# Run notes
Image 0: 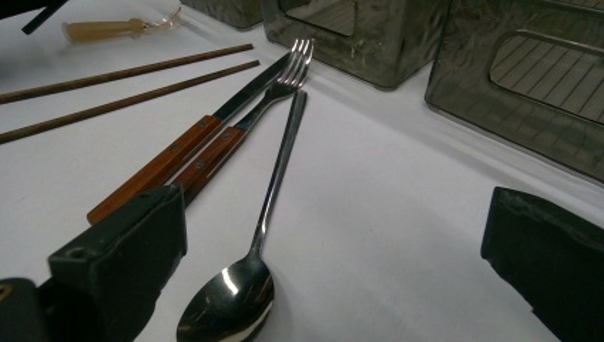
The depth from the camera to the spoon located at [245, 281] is 131 millimetres.
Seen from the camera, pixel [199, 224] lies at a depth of 166 millimetres.
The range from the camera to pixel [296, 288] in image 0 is 138 millimetres.
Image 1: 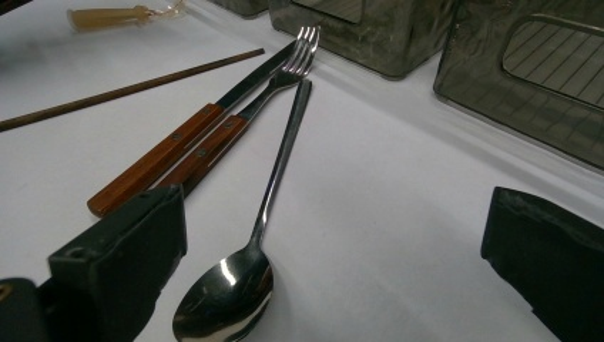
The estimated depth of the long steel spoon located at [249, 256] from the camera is 138 millimetres.
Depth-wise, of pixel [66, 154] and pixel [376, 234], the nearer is pixel [376, 234].
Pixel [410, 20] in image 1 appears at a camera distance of 194 millimetres.
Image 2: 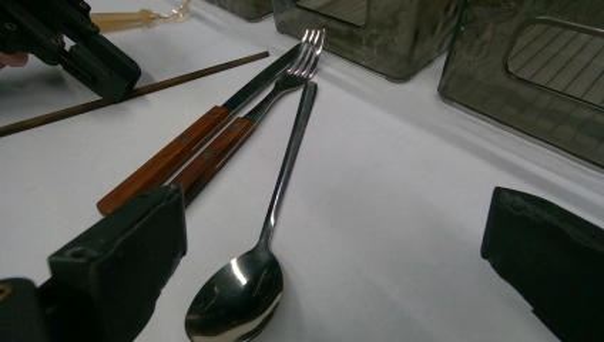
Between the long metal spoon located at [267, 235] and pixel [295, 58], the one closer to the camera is the long metal spoon located at [267, 235].
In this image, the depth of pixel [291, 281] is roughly 137 millimetres.
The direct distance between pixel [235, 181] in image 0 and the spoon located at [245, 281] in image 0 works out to 68 millimetres.
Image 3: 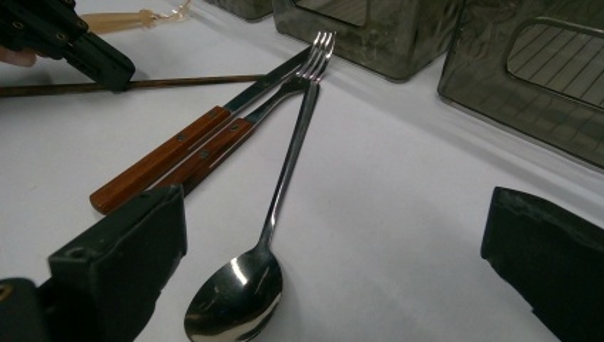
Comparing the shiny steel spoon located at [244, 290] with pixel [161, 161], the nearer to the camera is the shiny steel spoon located at [244, 290].
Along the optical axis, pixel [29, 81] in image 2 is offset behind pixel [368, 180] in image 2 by 117 millimetres.
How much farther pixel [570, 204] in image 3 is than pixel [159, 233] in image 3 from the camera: 74 millimetres.
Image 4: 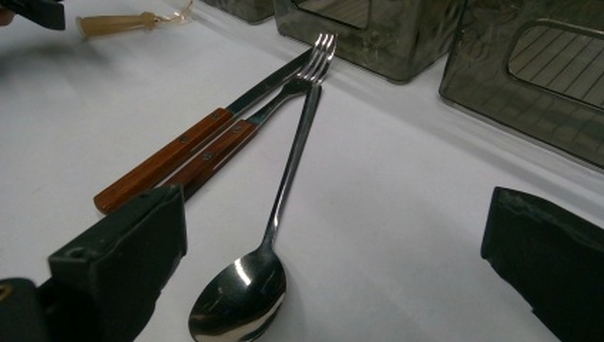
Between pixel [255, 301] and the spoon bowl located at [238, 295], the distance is 7 millimetres.
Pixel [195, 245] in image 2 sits 154 millimetres from the camera.
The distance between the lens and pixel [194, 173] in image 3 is 176 millimetres.
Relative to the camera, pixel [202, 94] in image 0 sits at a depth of 249 millimetres.
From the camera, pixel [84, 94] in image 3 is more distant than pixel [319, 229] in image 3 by 109 millimetres.
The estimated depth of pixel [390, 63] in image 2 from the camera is 219 millimetres.
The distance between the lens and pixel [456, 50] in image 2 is 181 millimetres.
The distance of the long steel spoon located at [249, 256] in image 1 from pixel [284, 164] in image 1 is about 61 millimetres.
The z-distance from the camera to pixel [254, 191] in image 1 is 170 millimetres.
